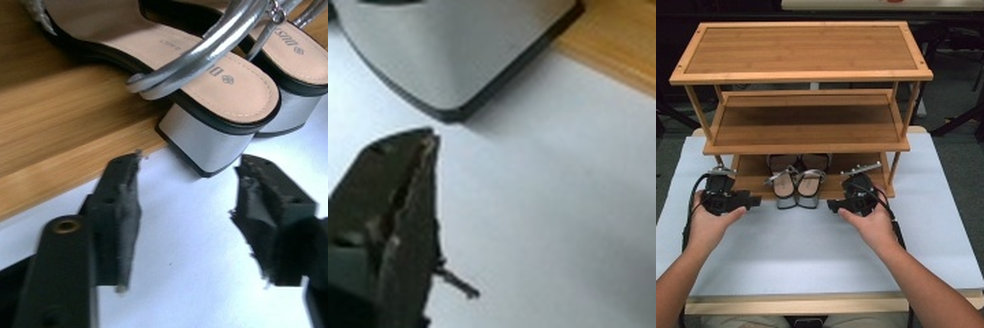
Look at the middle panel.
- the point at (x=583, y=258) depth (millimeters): 171
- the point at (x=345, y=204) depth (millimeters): 80
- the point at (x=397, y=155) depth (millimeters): 92
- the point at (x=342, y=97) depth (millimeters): 203
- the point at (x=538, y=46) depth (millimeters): 177
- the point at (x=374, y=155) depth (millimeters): 93
